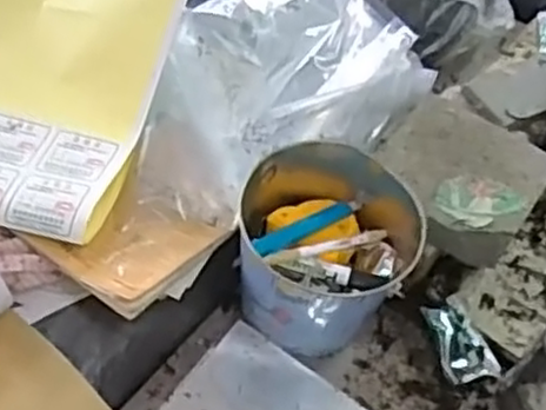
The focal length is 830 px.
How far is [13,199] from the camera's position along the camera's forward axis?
0.671m

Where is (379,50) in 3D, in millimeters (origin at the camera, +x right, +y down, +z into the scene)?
(99, -145, 786)

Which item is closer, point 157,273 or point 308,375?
point 157,273

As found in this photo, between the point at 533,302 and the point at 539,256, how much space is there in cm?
6.3

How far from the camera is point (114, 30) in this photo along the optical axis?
771 mm

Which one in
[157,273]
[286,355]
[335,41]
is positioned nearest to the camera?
[157,273]

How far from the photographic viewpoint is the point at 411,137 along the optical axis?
81.3 cm

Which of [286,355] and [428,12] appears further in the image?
[428,12]

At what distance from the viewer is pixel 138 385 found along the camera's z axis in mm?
706

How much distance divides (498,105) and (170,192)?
371 millimetres

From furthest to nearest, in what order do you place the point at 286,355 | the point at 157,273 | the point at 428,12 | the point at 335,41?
the point at 428,12 → the point at 335,41 → the point at 286,355 → the point at 157,273

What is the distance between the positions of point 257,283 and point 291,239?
0.052m

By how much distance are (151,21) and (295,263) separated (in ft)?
0.863

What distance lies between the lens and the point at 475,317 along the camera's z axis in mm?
785

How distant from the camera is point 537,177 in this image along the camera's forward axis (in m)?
0.795

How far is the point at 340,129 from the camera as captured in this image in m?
0.733

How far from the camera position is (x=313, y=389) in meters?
0.722

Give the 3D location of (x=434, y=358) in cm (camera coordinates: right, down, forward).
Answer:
(14.6, 14.0, 76.1)

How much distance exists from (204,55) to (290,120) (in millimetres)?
209

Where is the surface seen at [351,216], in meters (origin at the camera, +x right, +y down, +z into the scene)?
(0.070, 0.010, 0.747)

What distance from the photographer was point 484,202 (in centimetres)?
77.1

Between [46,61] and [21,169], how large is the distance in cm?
13.0
